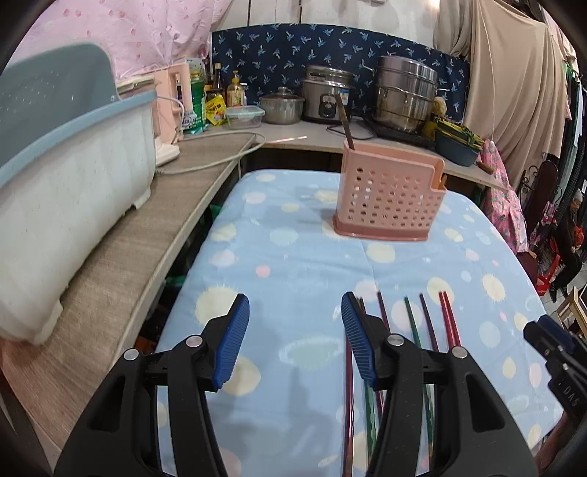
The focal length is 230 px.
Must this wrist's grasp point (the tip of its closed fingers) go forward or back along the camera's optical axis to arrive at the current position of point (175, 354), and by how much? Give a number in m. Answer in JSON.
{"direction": "back", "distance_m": 0.065}

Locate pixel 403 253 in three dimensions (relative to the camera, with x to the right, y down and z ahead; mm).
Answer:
(182, 26, 345)

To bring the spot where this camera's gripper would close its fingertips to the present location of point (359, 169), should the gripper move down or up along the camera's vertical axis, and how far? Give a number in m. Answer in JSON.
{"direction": "up", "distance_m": 0.134}

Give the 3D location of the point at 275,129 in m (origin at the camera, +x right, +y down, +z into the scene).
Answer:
(-0.069, -0.399, 0.765)

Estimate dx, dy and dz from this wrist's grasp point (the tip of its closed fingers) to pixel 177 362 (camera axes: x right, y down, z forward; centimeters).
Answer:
(-4.0, 0.8, -6.9)

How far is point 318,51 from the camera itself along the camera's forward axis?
0.850 metres

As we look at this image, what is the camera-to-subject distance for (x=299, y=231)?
37.9 centimetres

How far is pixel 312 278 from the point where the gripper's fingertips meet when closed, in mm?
175

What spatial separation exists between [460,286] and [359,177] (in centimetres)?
24.5

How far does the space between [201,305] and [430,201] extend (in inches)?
14.96

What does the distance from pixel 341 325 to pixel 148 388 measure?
0.748 ft

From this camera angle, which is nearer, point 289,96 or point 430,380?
point 430,380

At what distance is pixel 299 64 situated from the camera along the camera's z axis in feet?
2.992

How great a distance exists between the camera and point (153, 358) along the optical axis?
6.7 centimetres

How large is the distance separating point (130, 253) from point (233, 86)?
959 millimetres

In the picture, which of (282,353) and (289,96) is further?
(289,96)

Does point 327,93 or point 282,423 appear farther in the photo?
point 327,93

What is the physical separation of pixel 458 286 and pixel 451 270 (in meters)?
0.035

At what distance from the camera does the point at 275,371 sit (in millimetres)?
205

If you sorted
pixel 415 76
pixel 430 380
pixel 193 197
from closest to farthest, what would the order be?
pixel 430 380
pixel 193 197
pixel 415 76

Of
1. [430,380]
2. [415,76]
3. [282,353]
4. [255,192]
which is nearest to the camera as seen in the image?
[430,380]

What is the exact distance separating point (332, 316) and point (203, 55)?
1.346m

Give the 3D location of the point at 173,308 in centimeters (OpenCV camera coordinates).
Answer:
(-15.9, 9.2, 25.6)

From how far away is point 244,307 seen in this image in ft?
0.358

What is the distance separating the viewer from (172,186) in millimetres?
360

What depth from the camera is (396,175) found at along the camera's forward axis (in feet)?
0.982

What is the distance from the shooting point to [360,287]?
11.53 inches
